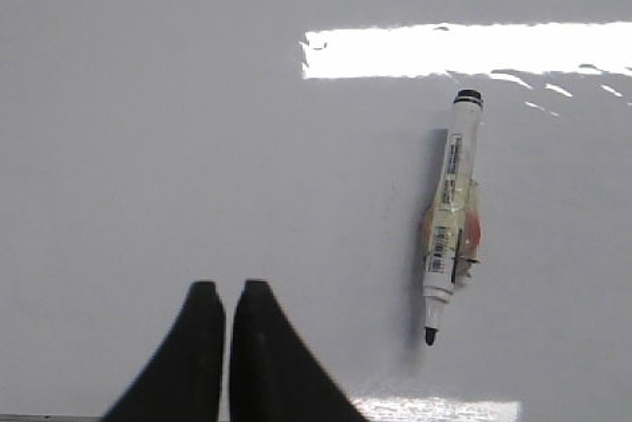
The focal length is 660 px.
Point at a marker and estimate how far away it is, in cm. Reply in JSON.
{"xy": [449, 257], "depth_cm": 32.6}
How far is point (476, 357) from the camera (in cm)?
33.0
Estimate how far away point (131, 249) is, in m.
0.35
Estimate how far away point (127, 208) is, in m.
0.36
